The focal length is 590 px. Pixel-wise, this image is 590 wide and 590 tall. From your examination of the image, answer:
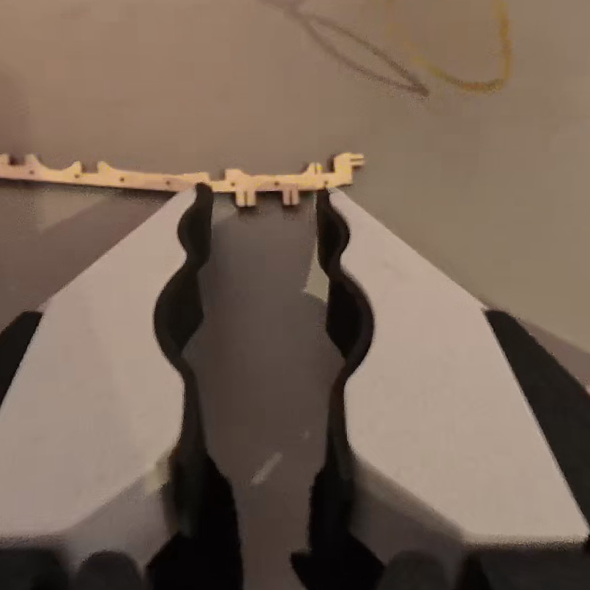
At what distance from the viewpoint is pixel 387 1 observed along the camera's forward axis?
16.5 cm

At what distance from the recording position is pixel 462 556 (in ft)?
0.215

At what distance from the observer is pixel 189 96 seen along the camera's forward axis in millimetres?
155

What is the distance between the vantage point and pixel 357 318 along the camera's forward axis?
9.9 cm

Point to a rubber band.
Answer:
(450, 0)

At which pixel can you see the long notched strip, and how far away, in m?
[131,176], 0.149 m

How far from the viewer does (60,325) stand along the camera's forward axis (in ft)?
0.298

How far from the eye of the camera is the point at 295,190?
15.8cm
